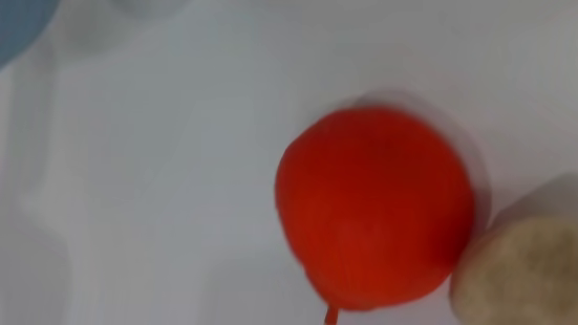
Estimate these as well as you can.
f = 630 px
Hey, how wide's the red fruit seen at (376, 204)? Roughly is fine. The red fruit seen at (376, 204): about 8 cm.
Let me know the depth of the red fruit seen at (376, 204). Roughly is fine. 24 cm.
